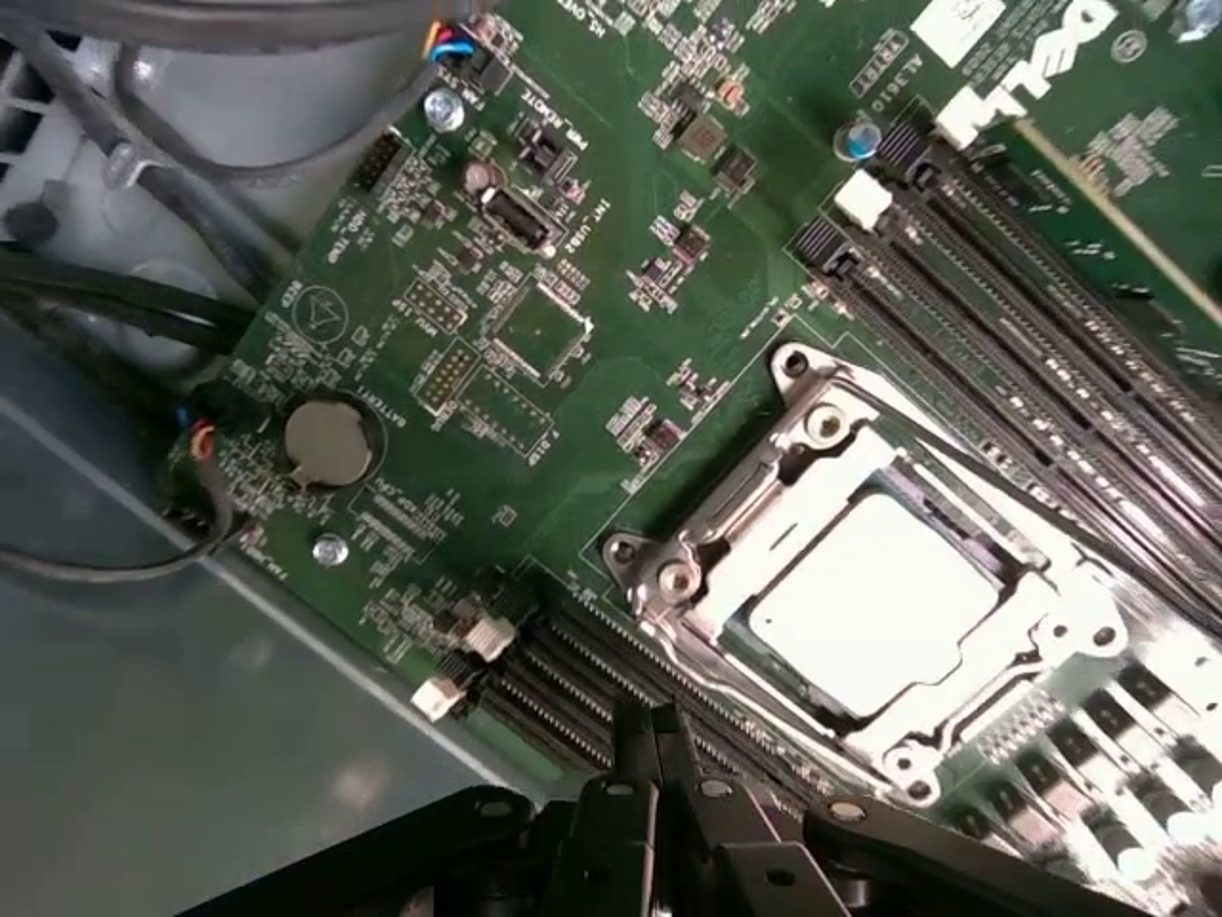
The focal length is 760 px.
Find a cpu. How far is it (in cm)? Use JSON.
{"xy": [869, 602], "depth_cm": 16.7}
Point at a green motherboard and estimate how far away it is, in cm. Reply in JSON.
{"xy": [537, 230], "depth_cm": 14.7}
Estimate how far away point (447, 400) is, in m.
0.172
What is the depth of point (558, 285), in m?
0.163
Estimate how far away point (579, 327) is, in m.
0.165
